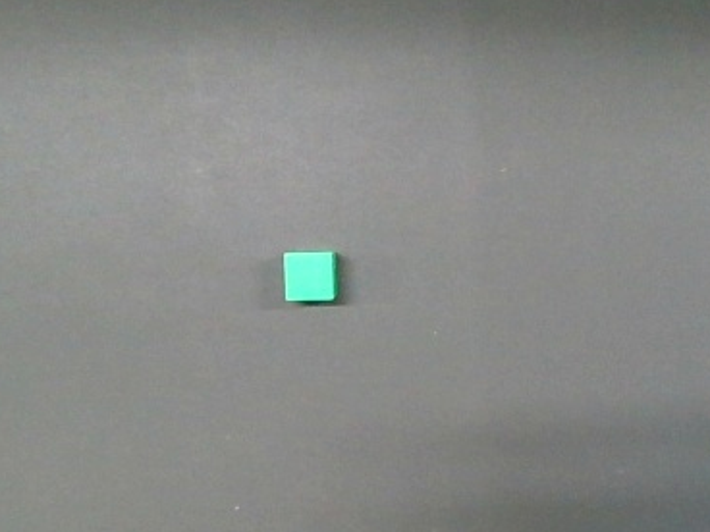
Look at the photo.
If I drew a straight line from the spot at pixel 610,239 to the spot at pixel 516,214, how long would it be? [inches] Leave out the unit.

3.0

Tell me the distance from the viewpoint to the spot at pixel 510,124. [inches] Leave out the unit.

22.4

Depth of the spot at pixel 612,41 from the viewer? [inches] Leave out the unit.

22.1

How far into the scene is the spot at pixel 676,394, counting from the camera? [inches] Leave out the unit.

22.3

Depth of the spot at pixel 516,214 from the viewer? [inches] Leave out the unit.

22.5

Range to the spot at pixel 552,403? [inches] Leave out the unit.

22.6

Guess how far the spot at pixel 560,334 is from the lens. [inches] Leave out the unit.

22.5

